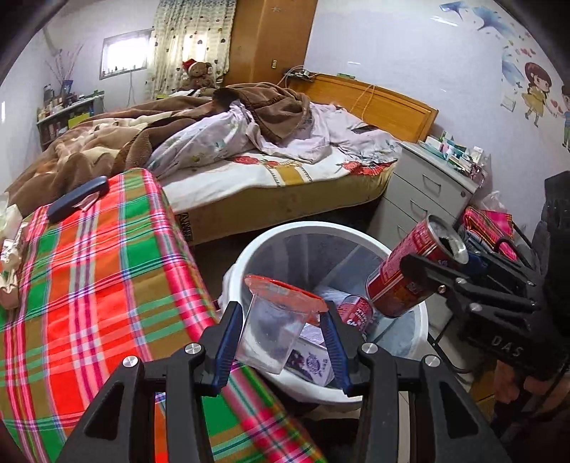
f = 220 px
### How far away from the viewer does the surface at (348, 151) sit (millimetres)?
968 mm.

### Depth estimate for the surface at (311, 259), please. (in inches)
13.6 in.

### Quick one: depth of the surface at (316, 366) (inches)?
8.2 in.

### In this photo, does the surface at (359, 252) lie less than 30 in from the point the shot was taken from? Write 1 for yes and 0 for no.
1

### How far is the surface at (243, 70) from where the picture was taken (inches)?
61.3 in.

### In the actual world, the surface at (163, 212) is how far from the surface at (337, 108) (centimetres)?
152.9 cm.

